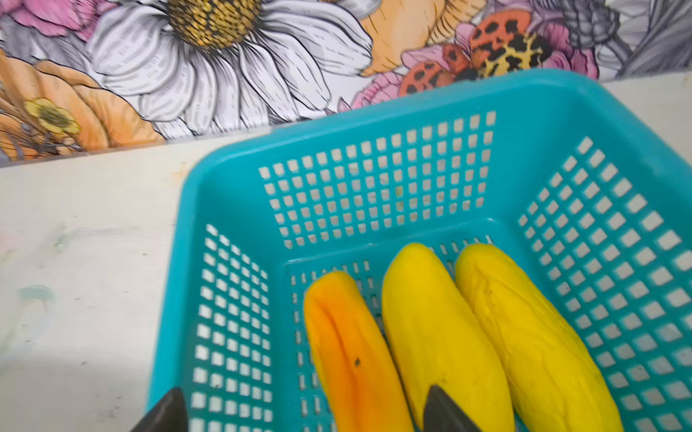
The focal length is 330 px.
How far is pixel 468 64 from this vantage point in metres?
0.375

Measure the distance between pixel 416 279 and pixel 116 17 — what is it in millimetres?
371

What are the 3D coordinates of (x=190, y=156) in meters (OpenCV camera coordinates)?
(-0.195, -0.069, 0.389)

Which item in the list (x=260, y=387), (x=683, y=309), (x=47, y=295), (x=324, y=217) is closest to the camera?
(x=683, y=309)

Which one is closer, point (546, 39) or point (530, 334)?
point (530, 334)

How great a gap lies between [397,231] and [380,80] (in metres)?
0.181

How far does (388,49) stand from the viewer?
1.168ft

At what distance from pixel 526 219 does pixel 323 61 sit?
245 mm

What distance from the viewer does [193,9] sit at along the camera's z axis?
0.310 metres

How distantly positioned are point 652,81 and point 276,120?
385 mm

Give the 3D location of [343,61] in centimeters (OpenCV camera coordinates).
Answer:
(-0.6, -15.8, 36.3)

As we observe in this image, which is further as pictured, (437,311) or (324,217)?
(324,217)

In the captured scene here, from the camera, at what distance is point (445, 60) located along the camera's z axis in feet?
1.216

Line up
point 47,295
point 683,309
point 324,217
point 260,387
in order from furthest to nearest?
point 47,295
point 324,217
point 260,387
point 683,309

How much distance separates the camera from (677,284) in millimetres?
174

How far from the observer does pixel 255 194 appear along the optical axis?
24.2cm

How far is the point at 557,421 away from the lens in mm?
180

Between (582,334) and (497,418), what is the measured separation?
0.279ft

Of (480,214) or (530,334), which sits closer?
(530,334)

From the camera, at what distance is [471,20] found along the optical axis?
340mm

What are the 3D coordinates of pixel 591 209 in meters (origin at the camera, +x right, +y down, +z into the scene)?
(0.138, -0.004, 0.209)

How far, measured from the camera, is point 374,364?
0.634 feet

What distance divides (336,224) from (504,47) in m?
0.255
